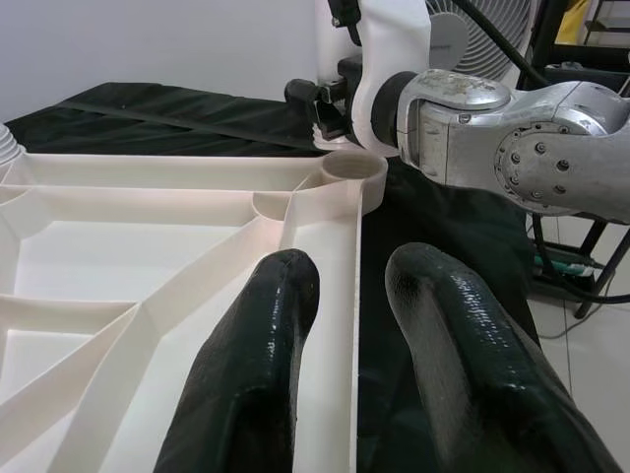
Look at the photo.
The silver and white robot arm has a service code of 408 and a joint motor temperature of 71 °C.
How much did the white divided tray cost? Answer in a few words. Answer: Can't tell from the photo
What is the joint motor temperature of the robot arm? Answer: The robot arm's joint motor temperature is 71 °C.
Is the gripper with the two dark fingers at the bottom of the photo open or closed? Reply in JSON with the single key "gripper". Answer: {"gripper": "open"}
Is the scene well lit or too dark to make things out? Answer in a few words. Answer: Well lit
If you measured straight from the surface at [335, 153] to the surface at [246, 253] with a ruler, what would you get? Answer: About 10.9 centimeters
